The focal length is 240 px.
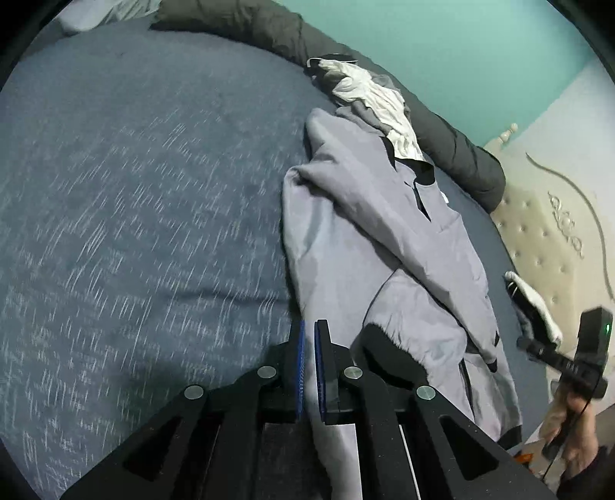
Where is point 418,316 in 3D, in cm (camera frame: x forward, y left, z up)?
(22.8, -11.7, -5.8)

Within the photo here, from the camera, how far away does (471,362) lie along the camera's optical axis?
25.8cm

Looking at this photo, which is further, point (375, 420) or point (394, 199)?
point (394, 199)

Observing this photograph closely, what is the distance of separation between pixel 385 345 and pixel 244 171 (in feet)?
0.66

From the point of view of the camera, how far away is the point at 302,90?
462mm

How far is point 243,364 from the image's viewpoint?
0.440ft

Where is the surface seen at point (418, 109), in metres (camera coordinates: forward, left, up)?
(0.743, -0.442, 0.616)

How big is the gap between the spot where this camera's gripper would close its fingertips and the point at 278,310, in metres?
0.04

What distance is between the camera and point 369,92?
0.53 meters

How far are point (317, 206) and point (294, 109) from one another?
0.865 feet

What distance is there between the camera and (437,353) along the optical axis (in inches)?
7.97

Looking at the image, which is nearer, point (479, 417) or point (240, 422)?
point (240, 422)

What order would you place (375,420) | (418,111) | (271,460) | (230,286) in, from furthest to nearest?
(418,111) > (230,286) > (271,460) > (375,420)

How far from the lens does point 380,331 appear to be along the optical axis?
0.18 meters

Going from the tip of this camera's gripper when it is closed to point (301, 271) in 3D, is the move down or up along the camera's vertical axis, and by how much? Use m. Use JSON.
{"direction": "up", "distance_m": 0.028}

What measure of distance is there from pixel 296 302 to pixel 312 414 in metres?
0.09

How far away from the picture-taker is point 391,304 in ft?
0.71

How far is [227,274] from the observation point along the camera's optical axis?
0.523 ft

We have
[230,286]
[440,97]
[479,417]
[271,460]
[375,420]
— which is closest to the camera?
[375,420]

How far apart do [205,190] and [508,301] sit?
857 millimetres

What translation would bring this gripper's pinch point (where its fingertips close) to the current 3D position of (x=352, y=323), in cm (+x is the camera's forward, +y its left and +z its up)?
(5.3, -3.5, -1.5)

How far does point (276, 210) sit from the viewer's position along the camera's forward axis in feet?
0.71

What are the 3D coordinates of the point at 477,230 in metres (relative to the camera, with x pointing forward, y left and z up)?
(0.734, -0.641, 0.119)

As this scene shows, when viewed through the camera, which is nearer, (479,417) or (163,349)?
(163,349)

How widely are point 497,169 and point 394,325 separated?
120.8cm

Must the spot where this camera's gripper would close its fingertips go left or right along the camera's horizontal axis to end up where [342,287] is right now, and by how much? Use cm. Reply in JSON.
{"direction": "right", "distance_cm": 2.8}

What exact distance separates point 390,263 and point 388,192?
10.7 cm
